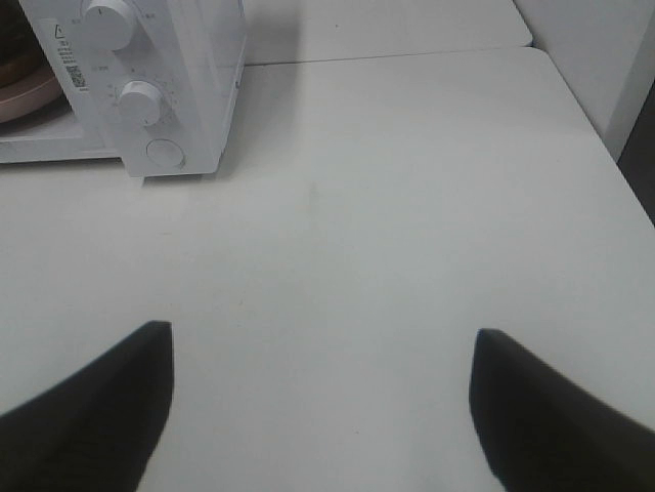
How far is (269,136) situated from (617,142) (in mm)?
370

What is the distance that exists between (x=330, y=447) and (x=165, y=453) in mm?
110

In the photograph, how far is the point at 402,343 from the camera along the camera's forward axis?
0.386 m

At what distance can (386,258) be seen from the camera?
44.4 cm

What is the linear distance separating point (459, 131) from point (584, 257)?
0.197m

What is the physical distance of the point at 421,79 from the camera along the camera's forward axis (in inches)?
25.12

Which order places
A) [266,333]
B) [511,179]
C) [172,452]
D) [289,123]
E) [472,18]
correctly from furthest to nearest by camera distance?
[472,18] > [289,123] > [511,179] > [266,333] > [172,452]

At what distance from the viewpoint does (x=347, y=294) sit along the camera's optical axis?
1.382ft

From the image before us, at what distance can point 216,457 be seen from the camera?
339mm

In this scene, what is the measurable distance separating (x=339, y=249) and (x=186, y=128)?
18.6cm

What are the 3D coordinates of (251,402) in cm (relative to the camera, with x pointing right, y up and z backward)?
(-5.4, -12.4, -36.4)

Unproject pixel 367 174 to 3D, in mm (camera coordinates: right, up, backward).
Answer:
(41, 54, -523)

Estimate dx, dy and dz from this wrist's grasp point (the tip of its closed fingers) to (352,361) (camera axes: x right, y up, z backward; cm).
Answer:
(1.8, -6.8, -25.9)

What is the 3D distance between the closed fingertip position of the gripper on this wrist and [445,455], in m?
0.248

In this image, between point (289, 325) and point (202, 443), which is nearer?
point (202, 443)

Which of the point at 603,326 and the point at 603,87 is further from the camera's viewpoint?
the point at 603,87

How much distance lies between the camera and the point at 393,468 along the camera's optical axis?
1.067 feet

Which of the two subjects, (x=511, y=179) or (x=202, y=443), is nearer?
(x=202, y=443)

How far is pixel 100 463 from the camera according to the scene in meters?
0.082

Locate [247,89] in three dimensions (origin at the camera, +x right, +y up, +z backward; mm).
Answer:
(-103, 175, -651)

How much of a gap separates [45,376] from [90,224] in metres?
0.161

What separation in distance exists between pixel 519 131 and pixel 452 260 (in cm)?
20.1

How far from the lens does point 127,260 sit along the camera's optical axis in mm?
466

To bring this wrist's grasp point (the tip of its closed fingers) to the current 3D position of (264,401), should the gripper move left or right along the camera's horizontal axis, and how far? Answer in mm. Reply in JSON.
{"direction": "left", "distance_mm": 45}

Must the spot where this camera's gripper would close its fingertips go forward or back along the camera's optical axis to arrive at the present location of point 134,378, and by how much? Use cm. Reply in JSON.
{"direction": "back", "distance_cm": 2.7}

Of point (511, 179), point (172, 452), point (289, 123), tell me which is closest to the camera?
point (172, 452)

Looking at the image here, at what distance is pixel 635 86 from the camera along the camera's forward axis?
0.493 meters
